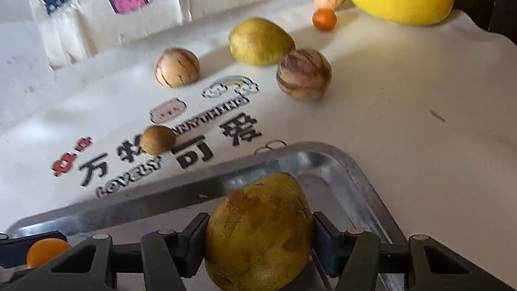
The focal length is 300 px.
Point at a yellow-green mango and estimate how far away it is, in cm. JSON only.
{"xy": [260, 234], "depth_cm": 10.9}
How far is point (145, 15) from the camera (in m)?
0.338
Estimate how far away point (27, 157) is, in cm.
27.4
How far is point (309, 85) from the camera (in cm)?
25.5
